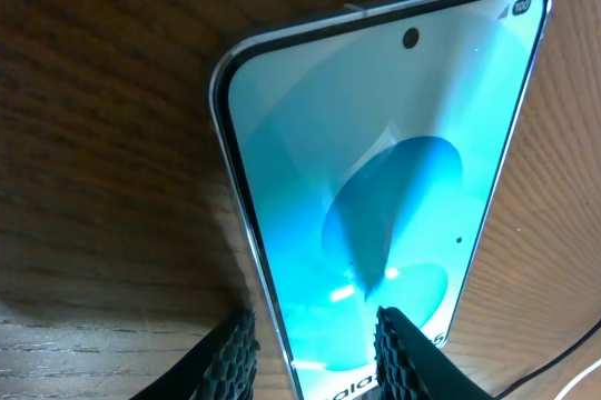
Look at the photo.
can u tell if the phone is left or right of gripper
right

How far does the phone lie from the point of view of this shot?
6.3 cm

